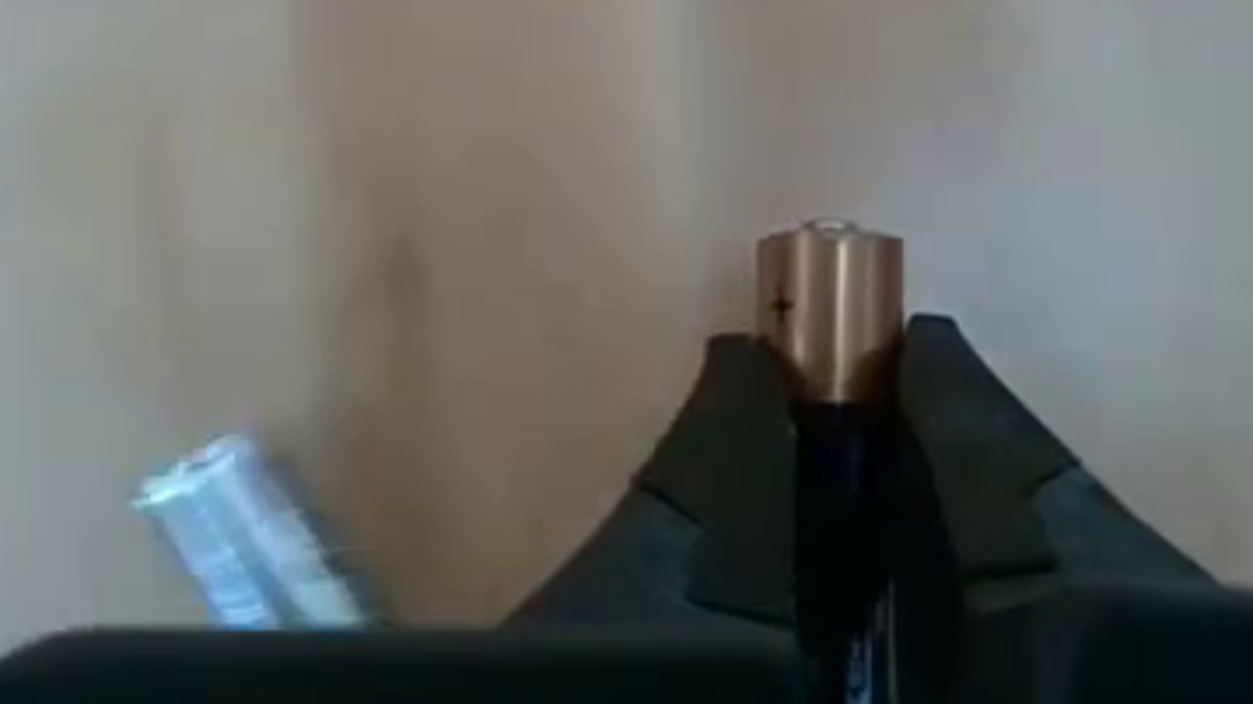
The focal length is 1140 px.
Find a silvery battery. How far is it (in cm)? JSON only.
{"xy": [222, 499], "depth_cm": 11.5}
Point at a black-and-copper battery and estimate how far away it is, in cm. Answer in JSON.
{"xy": [831, 264], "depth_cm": 10.2}
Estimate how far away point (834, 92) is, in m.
0.13
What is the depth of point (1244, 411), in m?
0.12
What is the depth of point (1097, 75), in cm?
12.8
